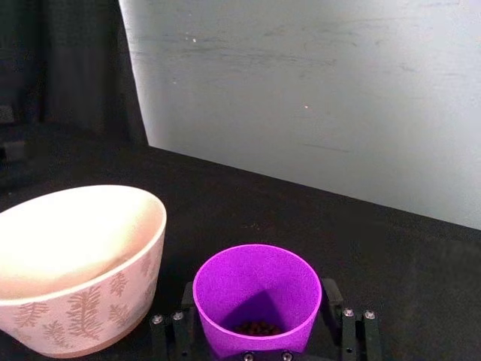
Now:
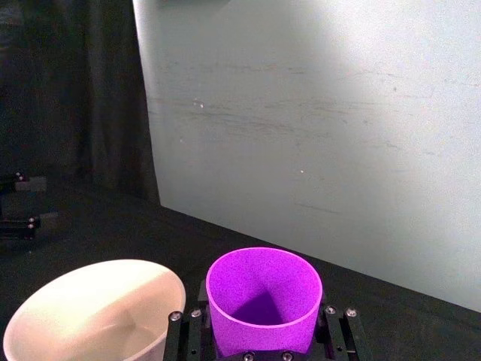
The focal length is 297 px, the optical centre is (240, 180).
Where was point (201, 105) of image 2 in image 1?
[194, 40]
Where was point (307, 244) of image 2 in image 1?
[313, 186]
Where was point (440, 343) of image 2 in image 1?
[463, 267]
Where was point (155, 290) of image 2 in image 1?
[137, 218]
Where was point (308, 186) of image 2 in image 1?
[313, 123]
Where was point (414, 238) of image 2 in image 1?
[428, 172]
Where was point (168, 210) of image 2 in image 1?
[157, 150]
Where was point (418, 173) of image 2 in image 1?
[437, 99]
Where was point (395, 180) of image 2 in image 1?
[410, 109]
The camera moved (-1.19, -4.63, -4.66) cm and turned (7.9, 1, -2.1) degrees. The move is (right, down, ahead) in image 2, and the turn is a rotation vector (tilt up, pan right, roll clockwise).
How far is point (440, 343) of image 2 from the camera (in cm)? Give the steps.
In image 1: (463, 267)
Lens distortion: small
With the camera's turn undone = (463, 267) rotated by (-7.9, -1, 2.1) degrees = (462, 321)
Disparity in x = 462 - 440 = 22 px
Pixels from centre = 462 - 240 = 222 px
Depth = (focal length × move right - pixels from centre × move ahead) / disparity = (297 × (-1.19) - 222 × (-4.66)) / 22 = (-353.43 - (-1034.52)) / 22 = 681.09 / 22 = 31.0 cm
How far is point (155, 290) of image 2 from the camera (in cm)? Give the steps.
In image 1: (137, 218)
Lens distortion: small
With the camera's turn undone = (137, 218) rotated by (-7.9, -1, 2.1) degrees = (126, 257)
Disparity in y = 257 - 290 = -33 px
Pixels from centre = 257 - 180 = 77 px
Depth = (focal length × move down - pixels from centre × move ahead) / disparity = (297 × (-4.63) - 77 × (-4.66)) / (-33) = (-1375.11 - (-358.82)) / (-33) = -1016.29 / (-33) = 30.8 cm
